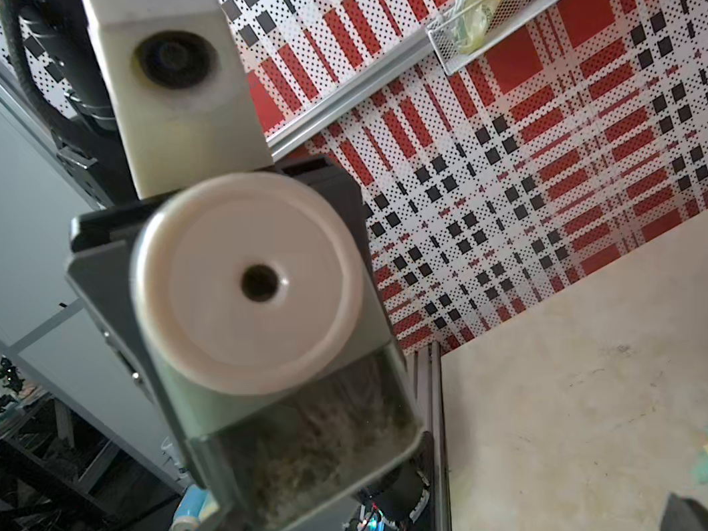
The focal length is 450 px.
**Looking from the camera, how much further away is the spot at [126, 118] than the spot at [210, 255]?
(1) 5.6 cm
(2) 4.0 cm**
2

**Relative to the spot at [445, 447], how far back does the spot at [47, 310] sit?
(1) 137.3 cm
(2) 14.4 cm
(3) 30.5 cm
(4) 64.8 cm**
3

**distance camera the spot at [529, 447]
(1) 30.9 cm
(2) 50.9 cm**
2

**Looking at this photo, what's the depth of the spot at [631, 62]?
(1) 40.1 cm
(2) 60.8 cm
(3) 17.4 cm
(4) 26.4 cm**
2

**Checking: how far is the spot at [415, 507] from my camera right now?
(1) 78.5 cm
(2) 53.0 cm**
2

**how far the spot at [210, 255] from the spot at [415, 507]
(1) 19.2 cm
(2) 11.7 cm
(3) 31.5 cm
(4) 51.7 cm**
4

